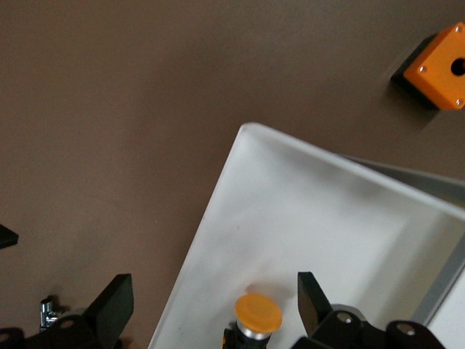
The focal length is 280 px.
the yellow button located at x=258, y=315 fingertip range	77 mm
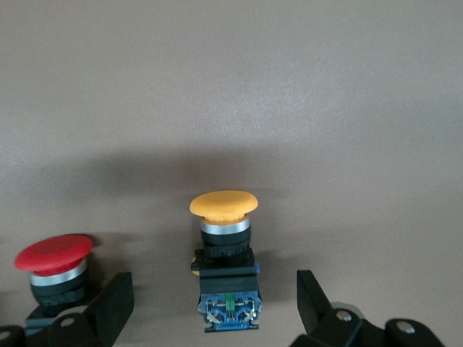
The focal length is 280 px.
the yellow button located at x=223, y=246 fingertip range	19 mm
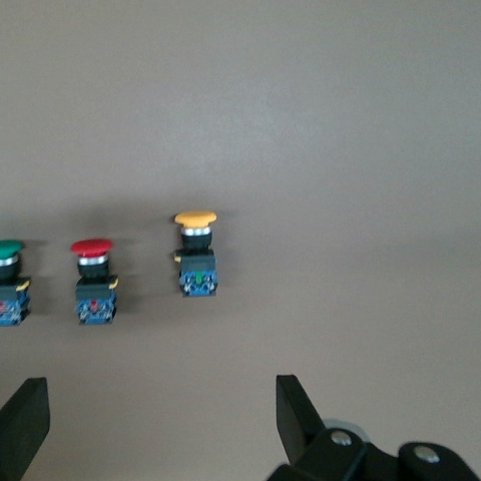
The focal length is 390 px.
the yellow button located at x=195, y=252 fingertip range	219 mm
